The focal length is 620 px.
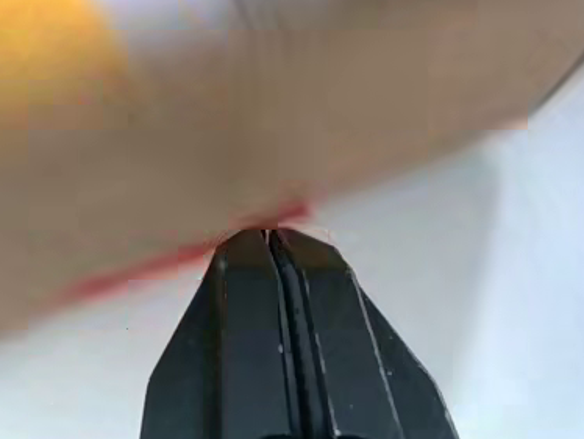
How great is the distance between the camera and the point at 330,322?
0.069 meters

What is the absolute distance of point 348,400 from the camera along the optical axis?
2.43 inches

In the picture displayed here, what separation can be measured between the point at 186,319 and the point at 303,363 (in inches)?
0.62

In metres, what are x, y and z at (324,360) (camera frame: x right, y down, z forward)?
(0.003, 0.015, 0.065)

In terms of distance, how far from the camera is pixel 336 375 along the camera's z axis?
64 millimetres

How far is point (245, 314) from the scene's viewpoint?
0.067 metres

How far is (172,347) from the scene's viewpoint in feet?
0.217

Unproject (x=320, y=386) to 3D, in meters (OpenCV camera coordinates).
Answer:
(0.003, 0.017, 0.063)

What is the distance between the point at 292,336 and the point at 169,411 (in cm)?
1.6

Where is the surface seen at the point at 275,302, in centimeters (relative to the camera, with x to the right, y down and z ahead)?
(-0.2, 0.9, 7.0)

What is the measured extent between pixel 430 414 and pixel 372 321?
0.52 inches

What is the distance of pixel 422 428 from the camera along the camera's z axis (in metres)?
0.062

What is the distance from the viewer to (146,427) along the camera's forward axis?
59mm

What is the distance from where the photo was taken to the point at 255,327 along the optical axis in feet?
0.218

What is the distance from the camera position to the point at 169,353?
2.57 inches
